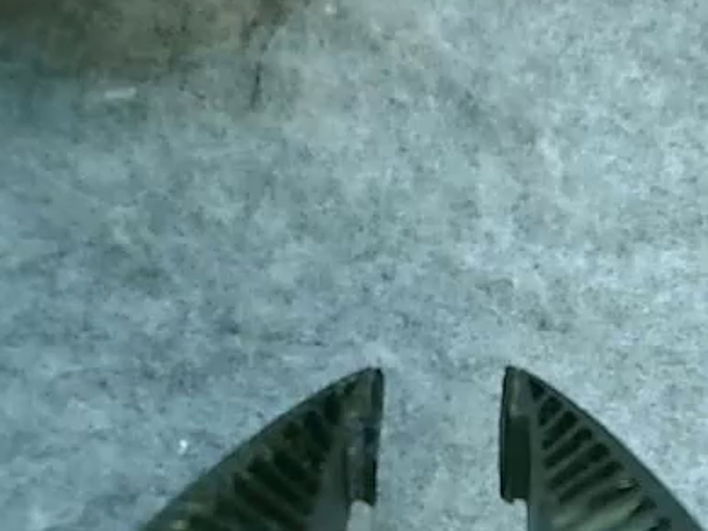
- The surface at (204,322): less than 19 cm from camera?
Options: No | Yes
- Yes
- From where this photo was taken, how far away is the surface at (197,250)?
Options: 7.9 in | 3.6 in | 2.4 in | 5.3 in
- 5.3 in
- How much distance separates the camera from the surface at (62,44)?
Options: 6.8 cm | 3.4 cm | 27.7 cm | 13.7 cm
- 13.7 cm
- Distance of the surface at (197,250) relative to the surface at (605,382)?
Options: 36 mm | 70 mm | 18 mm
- 70 mm
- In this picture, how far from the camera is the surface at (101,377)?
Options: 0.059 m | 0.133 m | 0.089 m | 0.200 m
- 0.133 m
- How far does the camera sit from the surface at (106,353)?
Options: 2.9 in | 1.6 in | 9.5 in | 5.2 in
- 5.2 in
